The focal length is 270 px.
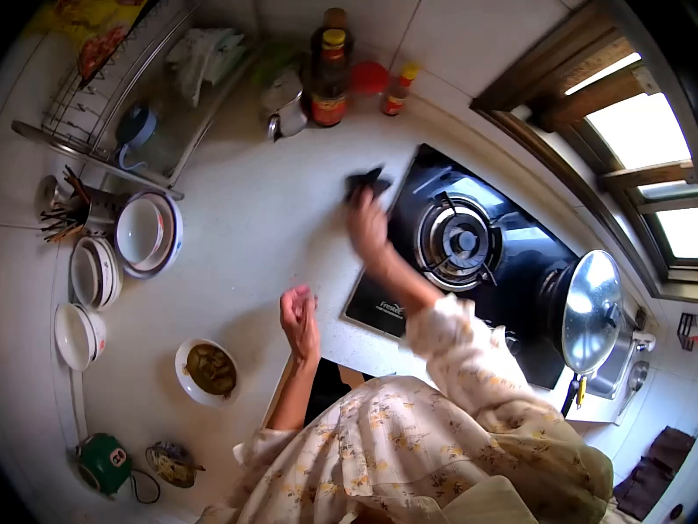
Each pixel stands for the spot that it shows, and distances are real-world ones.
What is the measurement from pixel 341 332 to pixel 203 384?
331mm

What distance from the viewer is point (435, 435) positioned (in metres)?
0.211

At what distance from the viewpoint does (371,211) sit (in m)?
0.476

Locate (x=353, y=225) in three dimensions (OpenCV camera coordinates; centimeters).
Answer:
(0.7, -6.2, 46.4)

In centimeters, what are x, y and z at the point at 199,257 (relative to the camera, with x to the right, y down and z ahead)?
(-30.4, -0.9, 48.6)

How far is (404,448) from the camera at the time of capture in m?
0.210

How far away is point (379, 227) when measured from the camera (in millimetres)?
465

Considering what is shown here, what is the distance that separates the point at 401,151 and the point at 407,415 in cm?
50.3

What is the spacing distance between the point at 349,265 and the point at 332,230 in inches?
3.01

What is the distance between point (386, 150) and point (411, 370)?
48.4 centimetres

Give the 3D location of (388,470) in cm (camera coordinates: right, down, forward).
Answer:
(3.4, 18.8, 18.9)

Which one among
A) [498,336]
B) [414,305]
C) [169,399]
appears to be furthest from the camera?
[169,399]

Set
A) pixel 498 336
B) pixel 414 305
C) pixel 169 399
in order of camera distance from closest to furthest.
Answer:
pixel 498 336 → pixel 414 305 → pixel 169 399

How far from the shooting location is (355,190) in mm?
516

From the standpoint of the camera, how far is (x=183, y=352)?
0.468m

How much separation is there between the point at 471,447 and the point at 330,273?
40.7cm

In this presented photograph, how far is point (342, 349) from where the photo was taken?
0.538 meters

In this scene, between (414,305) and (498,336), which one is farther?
(414,305)

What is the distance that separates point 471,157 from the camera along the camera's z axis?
0.562 m

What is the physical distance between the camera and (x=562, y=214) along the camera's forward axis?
1.927ft

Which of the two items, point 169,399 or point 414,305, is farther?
point 169,399

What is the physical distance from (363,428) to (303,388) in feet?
0.480
